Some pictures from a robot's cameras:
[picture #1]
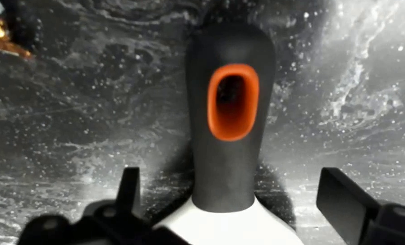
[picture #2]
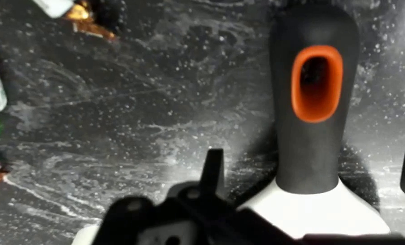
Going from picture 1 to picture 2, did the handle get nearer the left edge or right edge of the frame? right edge
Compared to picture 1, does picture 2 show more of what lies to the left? yes
